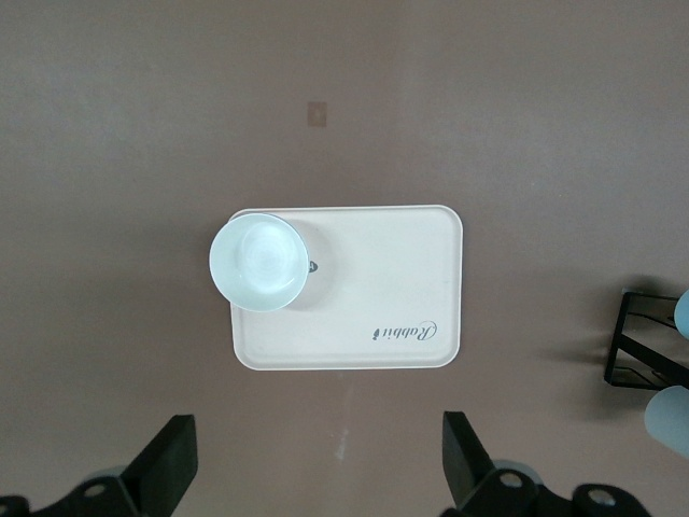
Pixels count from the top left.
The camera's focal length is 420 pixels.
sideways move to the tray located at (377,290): right: 4.9 centimeters
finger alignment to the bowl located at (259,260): left: 10.3 centimeters / up: 3.3 centimeters
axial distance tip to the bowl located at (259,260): 37.6 centimeters
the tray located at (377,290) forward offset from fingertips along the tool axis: 39.6 centimeters
